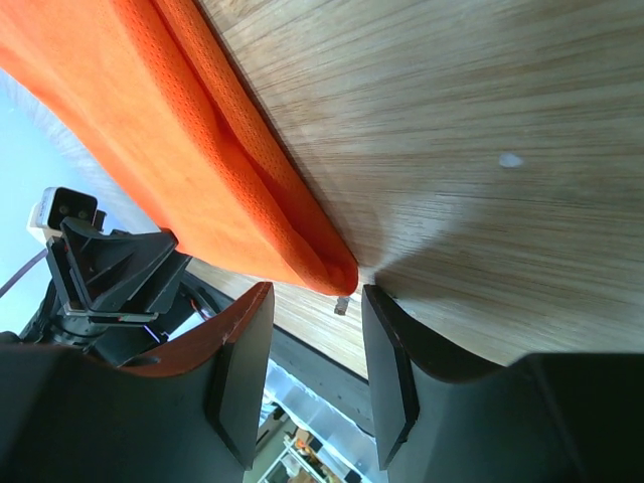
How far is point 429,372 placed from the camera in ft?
0.198

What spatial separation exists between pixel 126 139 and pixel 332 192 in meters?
0.124

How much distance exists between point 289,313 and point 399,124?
208 mm

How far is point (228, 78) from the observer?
0.109 m

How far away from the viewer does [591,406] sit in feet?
0.103

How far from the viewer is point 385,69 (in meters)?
0.077

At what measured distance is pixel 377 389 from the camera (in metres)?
0.101

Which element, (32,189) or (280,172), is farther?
(32,189)

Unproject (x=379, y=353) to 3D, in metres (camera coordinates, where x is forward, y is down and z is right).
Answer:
(0.097, 0.028, 0.014)

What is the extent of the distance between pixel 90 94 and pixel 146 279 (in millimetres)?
167

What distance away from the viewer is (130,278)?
0.303 metres

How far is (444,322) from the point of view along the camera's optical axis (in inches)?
5.09

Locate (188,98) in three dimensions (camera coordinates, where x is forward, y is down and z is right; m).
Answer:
(0.113, -0.041, -0.039)

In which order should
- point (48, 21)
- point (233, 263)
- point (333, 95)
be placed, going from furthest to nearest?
1. point (233, 263)
2. point (48, 21)
3. point (333, 95)

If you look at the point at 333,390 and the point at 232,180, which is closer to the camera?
the point at 232,180

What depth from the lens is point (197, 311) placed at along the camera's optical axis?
1.810 ft

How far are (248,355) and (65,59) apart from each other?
0.160 m

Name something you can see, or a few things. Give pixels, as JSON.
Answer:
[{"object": "shirt", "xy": [171, 131]}]
